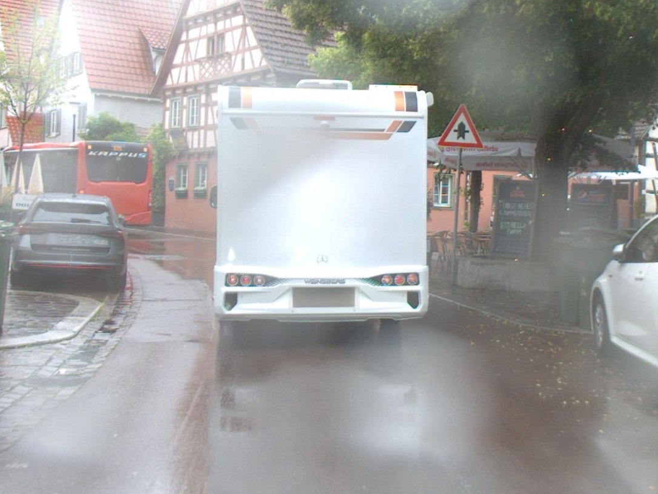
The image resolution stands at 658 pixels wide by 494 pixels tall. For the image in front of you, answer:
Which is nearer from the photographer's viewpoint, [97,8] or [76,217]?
[76,217]

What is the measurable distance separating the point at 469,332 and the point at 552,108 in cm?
817

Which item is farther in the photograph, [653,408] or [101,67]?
[101,67]

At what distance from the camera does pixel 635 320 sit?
28.5ft

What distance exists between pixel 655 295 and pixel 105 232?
9725 mm

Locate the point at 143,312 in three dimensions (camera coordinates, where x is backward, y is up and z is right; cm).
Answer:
(-1352, -83, -247)

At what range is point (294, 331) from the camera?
1006 centimetres

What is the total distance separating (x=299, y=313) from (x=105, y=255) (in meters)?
6.40

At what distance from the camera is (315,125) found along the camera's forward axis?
10.0 metres

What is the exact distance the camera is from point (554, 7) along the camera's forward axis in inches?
491

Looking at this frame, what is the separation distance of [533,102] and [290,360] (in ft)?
30.4

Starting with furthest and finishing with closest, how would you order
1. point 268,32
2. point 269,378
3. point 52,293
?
point 268,32 > point 52,293 > point 269,378

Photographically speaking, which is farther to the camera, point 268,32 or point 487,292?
point 268,32

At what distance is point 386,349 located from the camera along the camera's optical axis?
10.0m

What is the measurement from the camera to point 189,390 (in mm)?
8052

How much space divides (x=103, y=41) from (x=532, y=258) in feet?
119

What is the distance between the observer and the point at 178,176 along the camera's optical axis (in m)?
40.0

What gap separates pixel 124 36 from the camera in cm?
4931

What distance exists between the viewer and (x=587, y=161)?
17735mm

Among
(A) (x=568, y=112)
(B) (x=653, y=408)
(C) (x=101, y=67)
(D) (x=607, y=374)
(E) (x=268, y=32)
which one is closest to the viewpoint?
(B) (x=653, y=408)

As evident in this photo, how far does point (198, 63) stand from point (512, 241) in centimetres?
2378

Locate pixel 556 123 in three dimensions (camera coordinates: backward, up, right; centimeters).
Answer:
(-1715, 209, 404)

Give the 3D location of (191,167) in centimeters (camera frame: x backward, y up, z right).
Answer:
(-3911, 301, -538)
